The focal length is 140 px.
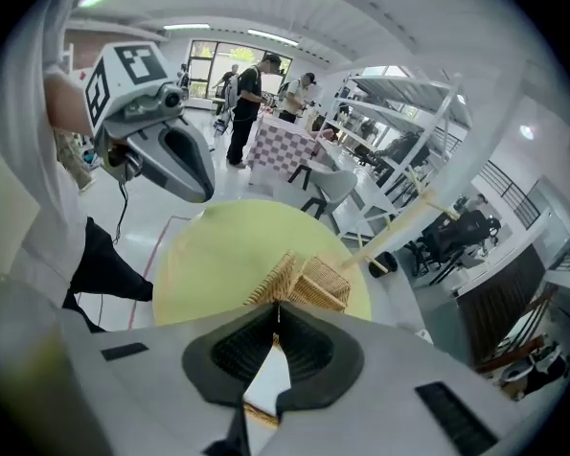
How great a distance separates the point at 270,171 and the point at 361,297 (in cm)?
165.3

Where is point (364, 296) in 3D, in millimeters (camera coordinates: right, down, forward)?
(261, 222, 415)

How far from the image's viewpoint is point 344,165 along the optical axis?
180.6 centimetres

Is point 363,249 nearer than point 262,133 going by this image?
Yes

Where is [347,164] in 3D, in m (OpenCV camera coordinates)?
(0.890, -0.908, 1.889)

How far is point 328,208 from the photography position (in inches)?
36.85

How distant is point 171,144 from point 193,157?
0.039 meters

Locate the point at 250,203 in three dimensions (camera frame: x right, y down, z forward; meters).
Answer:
(-0.122, -0.087, 0.500)

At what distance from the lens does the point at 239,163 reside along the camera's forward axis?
1.988 meters

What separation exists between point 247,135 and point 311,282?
203.4 centimetres

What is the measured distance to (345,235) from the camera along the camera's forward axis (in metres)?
1.670

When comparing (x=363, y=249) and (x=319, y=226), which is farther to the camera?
(x=319, y=226)

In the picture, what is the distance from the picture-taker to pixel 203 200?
146mm

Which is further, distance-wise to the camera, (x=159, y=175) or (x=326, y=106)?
(x=326, y=106)

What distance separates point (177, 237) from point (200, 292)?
159 mm

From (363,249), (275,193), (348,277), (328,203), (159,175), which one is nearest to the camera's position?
(159,175)

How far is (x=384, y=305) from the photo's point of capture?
1354mm

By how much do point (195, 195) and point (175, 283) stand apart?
0.784ft

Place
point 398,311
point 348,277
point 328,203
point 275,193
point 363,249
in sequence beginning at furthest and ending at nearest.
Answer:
point 398,311 → point 275,193 → point 328,203 → point 348,277 → point 363,249

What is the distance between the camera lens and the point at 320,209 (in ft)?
3.061

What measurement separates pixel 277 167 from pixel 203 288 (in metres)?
1.658

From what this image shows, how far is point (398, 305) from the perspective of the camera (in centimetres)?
129.9

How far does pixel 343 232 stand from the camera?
1576 mm
